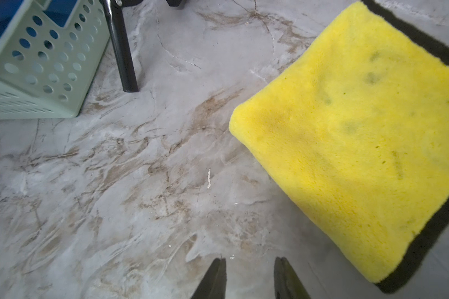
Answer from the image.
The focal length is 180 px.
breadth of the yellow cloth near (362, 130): 13.8 centimeters
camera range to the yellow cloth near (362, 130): 13.8 centimeters
